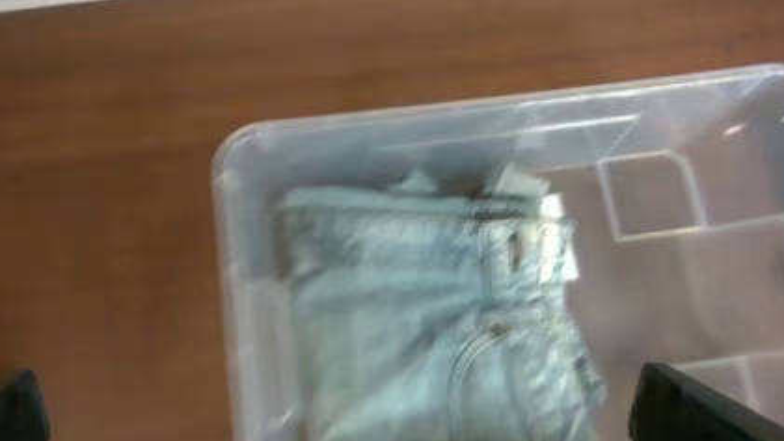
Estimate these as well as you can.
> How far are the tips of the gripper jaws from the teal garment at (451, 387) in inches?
13.6
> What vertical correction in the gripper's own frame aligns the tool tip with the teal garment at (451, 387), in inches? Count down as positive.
9.3
